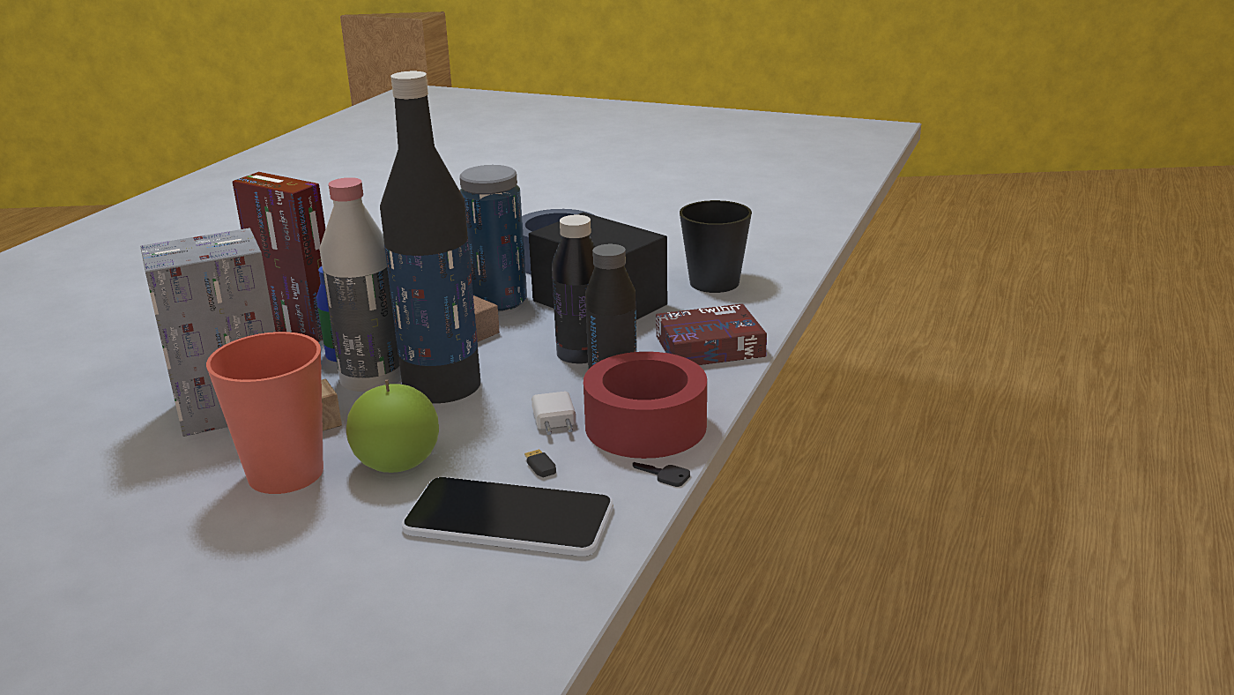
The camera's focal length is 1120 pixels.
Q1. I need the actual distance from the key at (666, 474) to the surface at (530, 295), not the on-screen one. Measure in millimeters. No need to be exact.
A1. 413

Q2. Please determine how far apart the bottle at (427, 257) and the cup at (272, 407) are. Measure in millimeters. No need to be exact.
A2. 199

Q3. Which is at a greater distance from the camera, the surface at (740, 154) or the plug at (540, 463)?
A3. surface at (740, 154)

